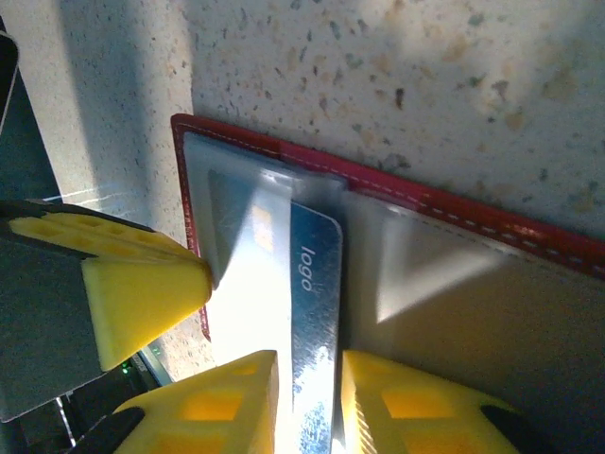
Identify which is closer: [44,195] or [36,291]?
[36,291]

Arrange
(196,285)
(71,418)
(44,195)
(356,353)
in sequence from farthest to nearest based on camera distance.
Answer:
(44,195) → (71,418) → (196,285) → (356,353)

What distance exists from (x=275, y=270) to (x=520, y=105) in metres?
0.07

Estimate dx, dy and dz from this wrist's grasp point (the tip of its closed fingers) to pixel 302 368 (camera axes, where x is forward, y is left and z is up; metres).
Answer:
(0.012, 0.002, -0.005)

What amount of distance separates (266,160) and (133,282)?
0.06 metres

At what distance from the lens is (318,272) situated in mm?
89

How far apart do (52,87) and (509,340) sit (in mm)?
391

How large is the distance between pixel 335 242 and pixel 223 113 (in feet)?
0.20

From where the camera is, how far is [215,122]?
0.12 metres

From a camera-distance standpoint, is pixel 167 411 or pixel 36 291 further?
pixel 36 291

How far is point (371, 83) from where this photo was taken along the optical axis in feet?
0.23

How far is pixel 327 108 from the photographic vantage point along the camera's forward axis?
0.268 ft

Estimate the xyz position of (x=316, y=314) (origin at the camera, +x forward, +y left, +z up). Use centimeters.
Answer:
(9.3, -0.3, -2.1)

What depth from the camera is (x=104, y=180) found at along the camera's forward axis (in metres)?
0.28

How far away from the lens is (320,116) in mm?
84

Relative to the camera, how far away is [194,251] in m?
0.15

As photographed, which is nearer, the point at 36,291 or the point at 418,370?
the point at 418,370

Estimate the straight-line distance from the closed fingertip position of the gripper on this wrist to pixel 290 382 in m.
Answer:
0.02

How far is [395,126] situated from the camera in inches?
2.75

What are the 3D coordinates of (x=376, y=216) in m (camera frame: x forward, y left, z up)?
(0.076, -0.015, 0.003)

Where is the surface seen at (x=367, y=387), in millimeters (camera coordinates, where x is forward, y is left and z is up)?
(70, -12, -30)

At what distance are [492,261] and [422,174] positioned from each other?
0.064 ft

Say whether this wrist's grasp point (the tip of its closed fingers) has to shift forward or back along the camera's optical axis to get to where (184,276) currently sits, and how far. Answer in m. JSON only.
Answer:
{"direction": "forward", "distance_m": 0.031}

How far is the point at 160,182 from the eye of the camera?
18.0 cm

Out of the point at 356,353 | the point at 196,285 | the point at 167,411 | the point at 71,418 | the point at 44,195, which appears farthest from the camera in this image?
the point at 44,195

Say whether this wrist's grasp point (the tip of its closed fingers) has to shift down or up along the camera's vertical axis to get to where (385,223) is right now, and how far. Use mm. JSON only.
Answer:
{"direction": "up", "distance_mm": 36}

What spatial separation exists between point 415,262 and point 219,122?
7.8 cm
